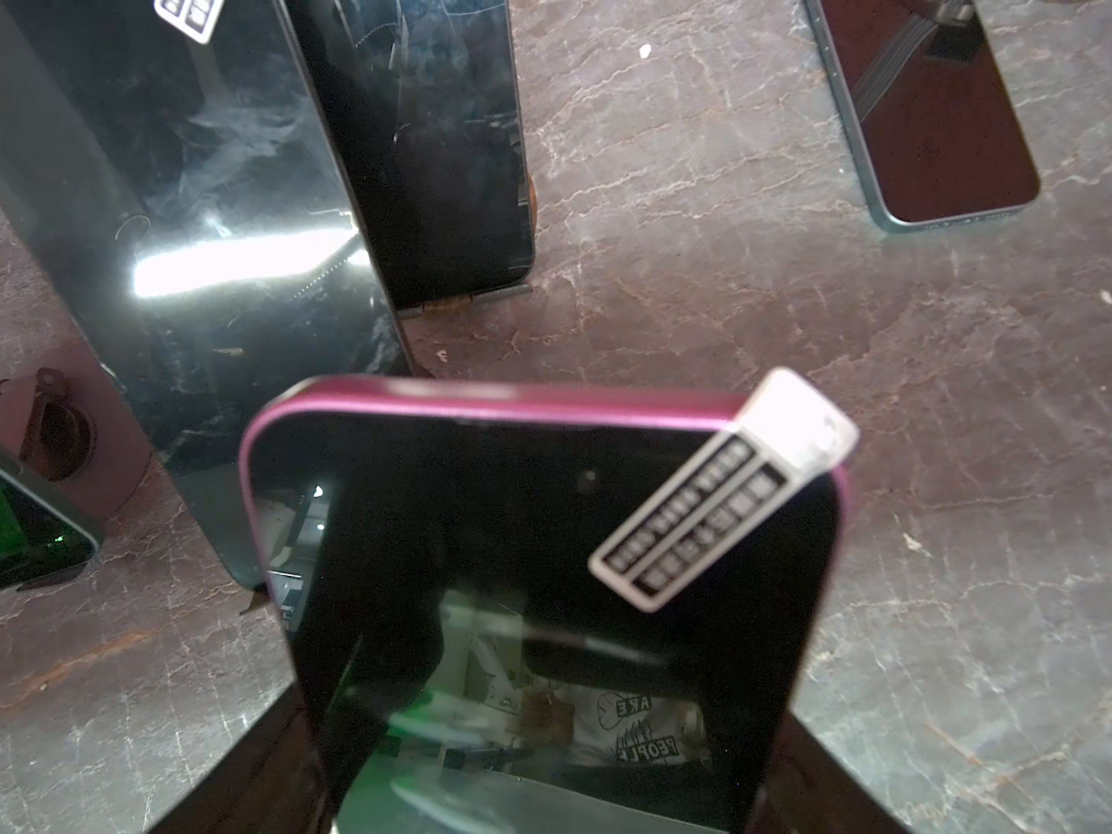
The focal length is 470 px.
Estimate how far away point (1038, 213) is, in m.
0.214
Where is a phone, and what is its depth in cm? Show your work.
Pixel: (942, 154)
Opposite edges: (843, 126), (1001, 77)
Apparent size = √((1001 − 843)² + (126 − 77)²) = 165 px
Real size ≈ 7.6 cm
Depth = focal length × real size / apparent size = 470 × 7.6 / 165 = 21.6 cm
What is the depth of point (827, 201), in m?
0.220
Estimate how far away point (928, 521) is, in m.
0.190
